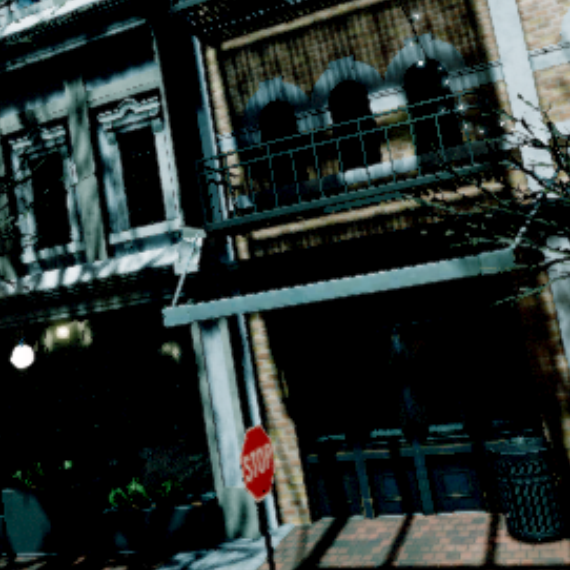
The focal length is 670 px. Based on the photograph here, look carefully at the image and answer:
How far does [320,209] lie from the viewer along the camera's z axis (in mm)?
7788

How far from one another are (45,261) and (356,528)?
5.70 metres

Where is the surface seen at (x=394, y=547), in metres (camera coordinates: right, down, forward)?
(1.16, 2.79, 7.70)

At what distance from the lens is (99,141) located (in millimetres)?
9566

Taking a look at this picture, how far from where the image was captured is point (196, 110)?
29.4 feet

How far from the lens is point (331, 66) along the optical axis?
8.44 metres

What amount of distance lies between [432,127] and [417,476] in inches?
168

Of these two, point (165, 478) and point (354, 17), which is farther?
point (165, 478)

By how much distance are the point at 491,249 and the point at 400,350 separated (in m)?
1.64

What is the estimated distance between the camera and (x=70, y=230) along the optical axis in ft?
32.1

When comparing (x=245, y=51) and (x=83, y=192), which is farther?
(x=83, y=192)

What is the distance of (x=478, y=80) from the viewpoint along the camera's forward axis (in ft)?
25.8

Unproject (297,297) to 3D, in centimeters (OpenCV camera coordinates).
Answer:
(9, 7, 565)

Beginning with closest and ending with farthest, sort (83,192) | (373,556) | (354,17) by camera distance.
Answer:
(373,556)
(354,17)
(83,192)

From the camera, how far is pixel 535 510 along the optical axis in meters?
7.18

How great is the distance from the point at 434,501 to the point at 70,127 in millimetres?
6988

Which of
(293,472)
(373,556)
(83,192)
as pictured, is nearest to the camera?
(373,556)

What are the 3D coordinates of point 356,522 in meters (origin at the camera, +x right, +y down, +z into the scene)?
(0.85, 2.85, 8.67)

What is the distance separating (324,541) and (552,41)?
20.8ft

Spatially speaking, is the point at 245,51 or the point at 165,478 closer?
the point at 245,51

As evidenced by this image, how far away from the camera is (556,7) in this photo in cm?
756

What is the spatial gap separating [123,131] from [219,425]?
4.29 meters

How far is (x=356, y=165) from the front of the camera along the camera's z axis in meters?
8.60
